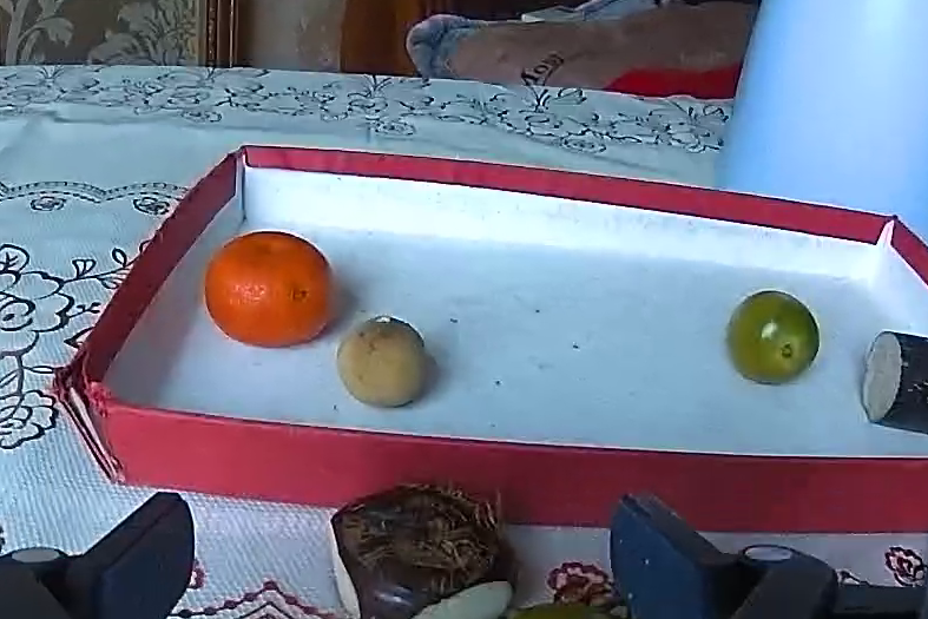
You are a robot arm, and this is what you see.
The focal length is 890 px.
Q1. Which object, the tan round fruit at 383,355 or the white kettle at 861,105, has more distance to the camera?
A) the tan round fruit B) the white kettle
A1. B

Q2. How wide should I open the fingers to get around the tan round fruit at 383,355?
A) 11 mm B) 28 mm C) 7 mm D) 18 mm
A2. B

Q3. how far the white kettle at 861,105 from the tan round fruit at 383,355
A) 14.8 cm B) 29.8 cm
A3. B

